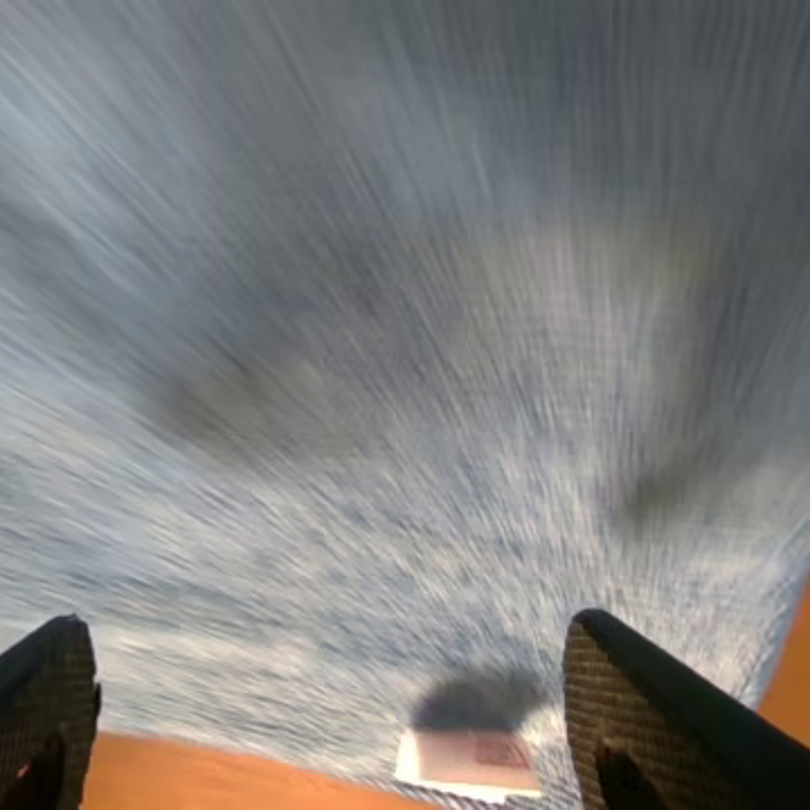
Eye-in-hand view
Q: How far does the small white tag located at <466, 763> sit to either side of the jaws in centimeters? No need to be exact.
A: 3 cm to the right
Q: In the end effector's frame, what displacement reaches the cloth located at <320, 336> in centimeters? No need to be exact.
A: 0 cm to the right; 4 cm up; 2 cm forward
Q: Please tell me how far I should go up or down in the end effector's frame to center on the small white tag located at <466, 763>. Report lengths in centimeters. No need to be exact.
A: 6 cm down
